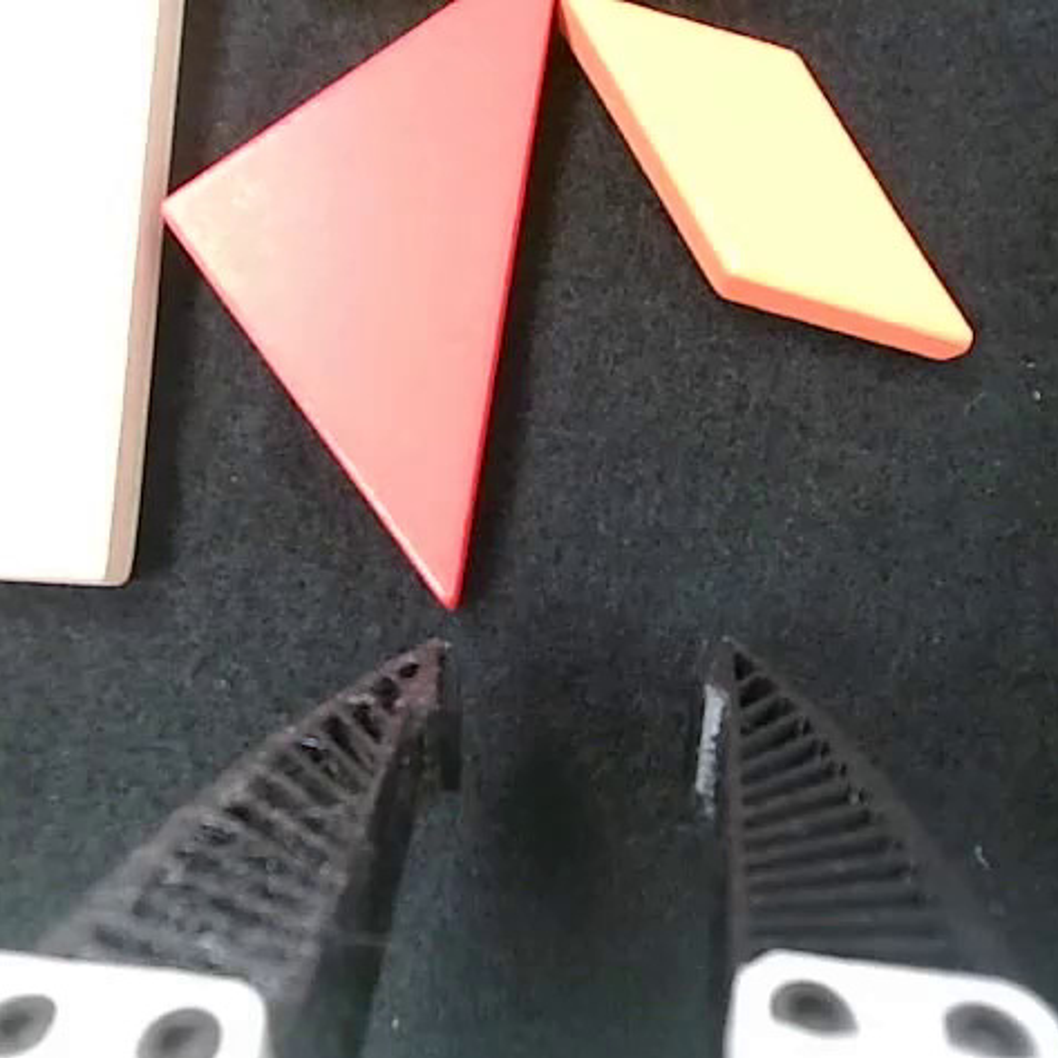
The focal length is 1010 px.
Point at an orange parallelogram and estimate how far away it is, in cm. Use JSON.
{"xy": [768, 180], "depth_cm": 14.6}
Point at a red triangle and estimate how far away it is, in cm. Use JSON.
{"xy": [388, 278], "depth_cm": 14.2}
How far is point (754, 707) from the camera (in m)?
0.117
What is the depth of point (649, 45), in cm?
14.8
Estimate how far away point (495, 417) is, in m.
0.149
